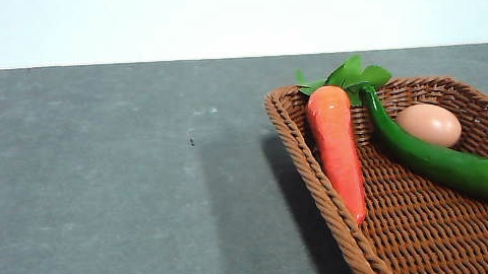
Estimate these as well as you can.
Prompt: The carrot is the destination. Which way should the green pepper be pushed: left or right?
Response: left

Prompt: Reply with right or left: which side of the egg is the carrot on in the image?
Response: left

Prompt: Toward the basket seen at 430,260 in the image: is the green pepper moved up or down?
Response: down

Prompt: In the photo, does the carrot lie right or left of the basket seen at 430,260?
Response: left

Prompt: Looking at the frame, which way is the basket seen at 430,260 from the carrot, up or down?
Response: down

